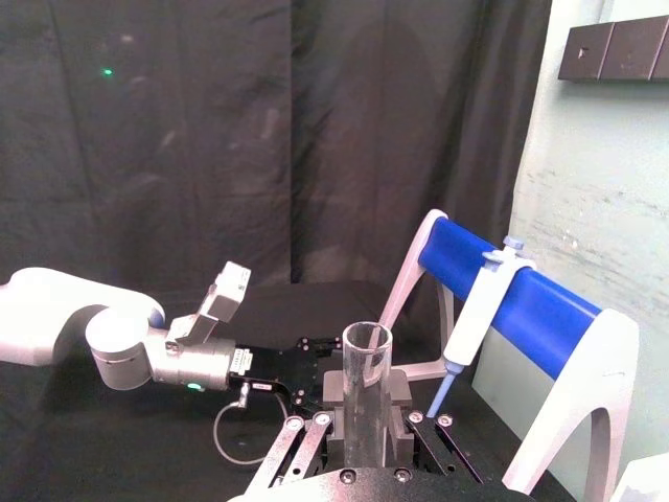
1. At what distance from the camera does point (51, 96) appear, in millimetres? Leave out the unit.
677
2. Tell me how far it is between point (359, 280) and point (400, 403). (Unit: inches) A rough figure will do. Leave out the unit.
33
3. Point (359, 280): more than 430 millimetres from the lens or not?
yes
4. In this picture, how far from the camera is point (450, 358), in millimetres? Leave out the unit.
424
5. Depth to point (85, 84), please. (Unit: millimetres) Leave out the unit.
679
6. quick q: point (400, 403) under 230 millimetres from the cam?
yes
